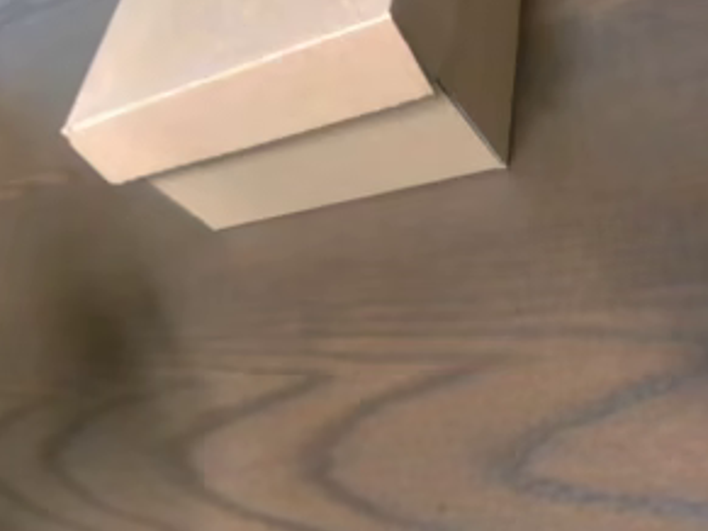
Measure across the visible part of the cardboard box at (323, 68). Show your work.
Real size ≈ 21.3 cm
Endpoints: (91, 68), (514, 68)
Size in pixels = 514 - 91 = 423 px
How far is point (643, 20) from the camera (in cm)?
36.0
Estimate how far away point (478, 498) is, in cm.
32.0
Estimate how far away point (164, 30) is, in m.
0.383
